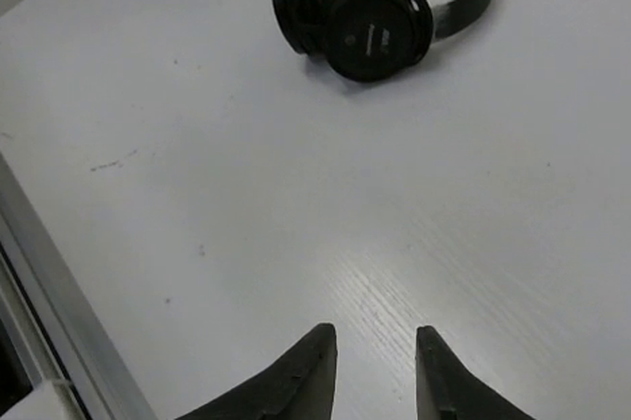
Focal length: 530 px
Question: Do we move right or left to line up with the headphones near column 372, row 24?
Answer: left

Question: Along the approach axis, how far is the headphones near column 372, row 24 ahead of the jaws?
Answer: 27.0 cm

